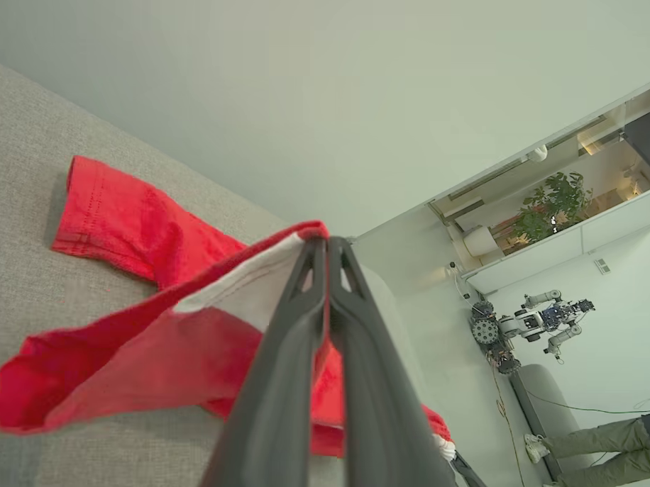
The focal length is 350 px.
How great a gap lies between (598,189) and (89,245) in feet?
14.99

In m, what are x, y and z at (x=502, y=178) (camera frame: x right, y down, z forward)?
(1.834, -0.677, 3.602)

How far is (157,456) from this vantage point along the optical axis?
0.652ft

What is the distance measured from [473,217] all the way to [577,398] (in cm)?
197.2

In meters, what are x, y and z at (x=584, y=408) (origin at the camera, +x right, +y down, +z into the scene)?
(2.020, 1.290, 2.722)

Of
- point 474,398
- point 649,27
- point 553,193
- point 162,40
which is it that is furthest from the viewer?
point 553,193

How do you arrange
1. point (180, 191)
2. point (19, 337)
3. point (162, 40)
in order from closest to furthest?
point (19, 337), point (180, 191), point (162, 40)

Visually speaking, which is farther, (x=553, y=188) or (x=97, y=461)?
(x=553, y=188)

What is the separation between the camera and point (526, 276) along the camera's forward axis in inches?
128.07

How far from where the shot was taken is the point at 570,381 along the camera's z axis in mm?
2829

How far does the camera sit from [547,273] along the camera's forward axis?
10.563 feet

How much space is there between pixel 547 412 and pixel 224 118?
311.2 centimetres

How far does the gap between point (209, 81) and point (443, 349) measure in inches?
76.88

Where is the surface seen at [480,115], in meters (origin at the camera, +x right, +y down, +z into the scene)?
(0.316, -0.262, 0.701)

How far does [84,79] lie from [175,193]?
1.175 ft

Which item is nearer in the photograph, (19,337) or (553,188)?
(19,337)

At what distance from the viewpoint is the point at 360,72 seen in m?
0.58

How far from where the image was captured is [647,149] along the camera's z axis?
309.6 centimetres

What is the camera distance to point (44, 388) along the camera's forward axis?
161 millimetres

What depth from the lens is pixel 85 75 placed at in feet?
1.63

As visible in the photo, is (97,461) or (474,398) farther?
(474,398)

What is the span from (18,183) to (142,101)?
0.41 m

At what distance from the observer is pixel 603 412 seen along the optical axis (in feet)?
8.75
